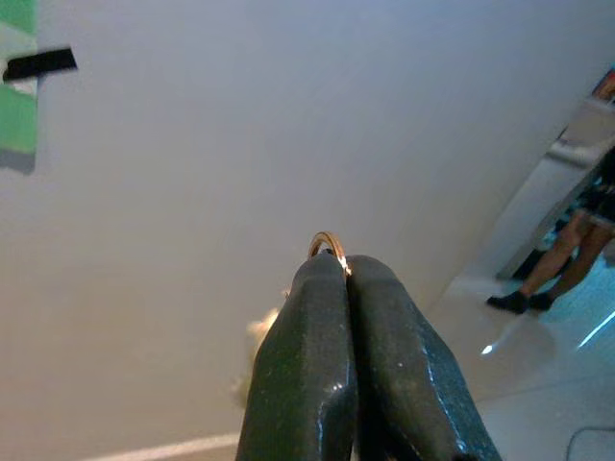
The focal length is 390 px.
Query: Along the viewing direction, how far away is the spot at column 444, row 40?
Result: around 41.0 centimeters
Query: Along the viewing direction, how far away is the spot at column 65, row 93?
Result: around 30.8 centimeters
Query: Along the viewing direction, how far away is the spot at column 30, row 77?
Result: around 29.2 centimeters
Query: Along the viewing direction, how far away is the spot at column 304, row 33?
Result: around 35.2 centimeters
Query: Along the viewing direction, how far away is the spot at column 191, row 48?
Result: around 32.5 centimeters
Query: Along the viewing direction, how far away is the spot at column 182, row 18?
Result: around 30.9 centimeters
